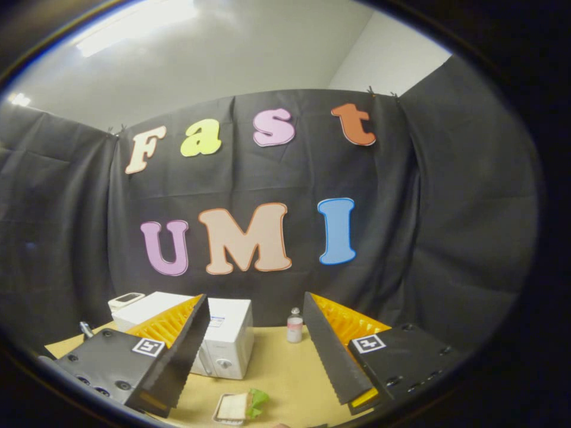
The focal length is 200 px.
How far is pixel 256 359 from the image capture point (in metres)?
0.52

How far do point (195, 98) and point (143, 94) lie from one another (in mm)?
679

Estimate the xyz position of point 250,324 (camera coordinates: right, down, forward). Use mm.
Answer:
(-115, 480, 604)

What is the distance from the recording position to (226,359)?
0.36m

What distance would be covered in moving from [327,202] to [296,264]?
321 mm

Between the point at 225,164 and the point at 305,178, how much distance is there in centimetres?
36.7

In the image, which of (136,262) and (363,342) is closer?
(363,342)

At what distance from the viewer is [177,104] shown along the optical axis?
1.51 m

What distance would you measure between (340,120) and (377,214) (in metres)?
0.53

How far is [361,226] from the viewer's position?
78.1 cm

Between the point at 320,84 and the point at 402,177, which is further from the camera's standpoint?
the point at 320,84

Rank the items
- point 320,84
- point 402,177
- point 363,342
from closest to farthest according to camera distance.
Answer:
point 363,342 < point 402,177 < point 320,84

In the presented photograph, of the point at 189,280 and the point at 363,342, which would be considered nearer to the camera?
the point at 363,342

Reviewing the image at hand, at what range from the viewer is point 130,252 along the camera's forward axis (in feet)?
2.49

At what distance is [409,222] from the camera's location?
741 millimetres

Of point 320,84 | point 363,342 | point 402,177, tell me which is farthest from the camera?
point 320,84

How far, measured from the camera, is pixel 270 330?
2.527 feet

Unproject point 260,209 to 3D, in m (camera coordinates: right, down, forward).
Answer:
(-0.102, -0.021, 0.788)

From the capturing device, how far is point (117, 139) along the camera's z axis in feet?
2.45

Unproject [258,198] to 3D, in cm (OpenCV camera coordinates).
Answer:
(-11.3, -7.6, 79.2)

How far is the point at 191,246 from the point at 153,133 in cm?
79.3

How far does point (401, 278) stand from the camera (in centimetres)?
77.0

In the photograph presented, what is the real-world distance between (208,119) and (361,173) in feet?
2.71
